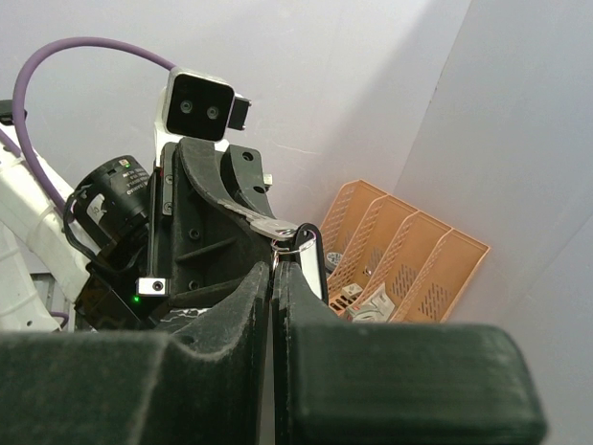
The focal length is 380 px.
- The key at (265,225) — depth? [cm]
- I'd estimate 16.8cm.
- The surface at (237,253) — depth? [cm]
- I'd estimate 18.0cm.
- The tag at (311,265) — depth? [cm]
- I'd estimate 15.3cm.
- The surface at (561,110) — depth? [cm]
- I'd estimate 65.9cm.
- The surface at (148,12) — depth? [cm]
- I'd estimate 58.1cm.
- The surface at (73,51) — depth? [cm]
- I'd estimate 56.6cm.
